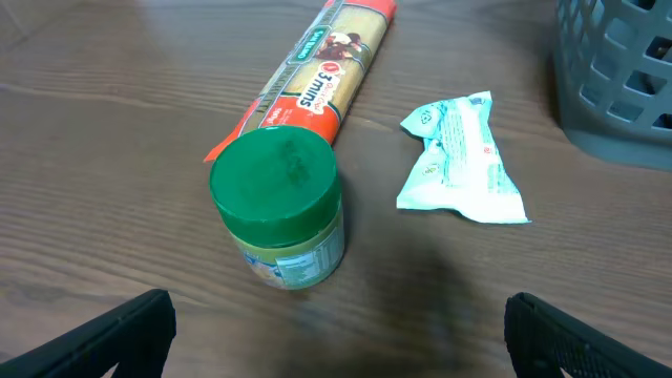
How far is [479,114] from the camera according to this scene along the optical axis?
0.810 feet

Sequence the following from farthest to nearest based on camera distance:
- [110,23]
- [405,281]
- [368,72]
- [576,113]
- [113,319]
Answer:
[110,23] > [368,72] > [576,113] > [405,281] > [113,319]

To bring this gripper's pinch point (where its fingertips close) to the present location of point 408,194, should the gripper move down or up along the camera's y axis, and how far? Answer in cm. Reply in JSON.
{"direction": "up", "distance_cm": 3.0}

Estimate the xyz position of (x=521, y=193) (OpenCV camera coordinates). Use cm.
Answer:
(13.8, 0.3, 25.6)

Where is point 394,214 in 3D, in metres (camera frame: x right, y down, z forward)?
(0.041, 0.019, 0.251)

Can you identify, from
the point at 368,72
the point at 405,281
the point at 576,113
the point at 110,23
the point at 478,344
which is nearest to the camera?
the point at 478,344

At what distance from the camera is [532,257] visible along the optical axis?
22.3cm

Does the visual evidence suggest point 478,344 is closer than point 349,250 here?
Yes

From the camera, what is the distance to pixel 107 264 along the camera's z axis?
23.7 cm

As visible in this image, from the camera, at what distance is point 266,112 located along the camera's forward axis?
0.921ft

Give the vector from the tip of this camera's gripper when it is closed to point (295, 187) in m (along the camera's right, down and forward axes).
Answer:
(-0.020, -0.035, 0.070)

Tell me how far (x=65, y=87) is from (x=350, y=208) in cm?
36.6

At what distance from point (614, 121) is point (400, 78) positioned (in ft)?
0.617

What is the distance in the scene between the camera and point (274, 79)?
0.322 meters

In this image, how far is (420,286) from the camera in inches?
8.48

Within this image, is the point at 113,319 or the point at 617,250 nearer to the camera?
the point at 113,319

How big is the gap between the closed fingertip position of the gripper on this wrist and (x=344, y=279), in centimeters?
12.8

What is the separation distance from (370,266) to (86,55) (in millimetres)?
451

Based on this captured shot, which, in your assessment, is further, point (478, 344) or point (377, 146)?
point (377, 146)

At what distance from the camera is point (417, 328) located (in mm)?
199

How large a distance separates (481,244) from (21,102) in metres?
0.482

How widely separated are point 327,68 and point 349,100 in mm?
37

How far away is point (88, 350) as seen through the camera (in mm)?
65

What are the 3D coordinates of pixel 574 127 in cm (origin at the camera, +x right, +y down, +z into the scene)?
(19.5, -5.1, 27.9)

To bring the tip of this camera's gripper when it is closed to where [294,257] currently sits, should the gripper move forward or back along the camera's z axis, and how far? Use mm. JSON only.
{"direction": "forward", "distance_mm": 85}

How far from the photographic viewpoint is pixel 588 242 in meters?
0.228

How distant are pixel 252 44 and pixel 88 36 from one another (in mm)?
240
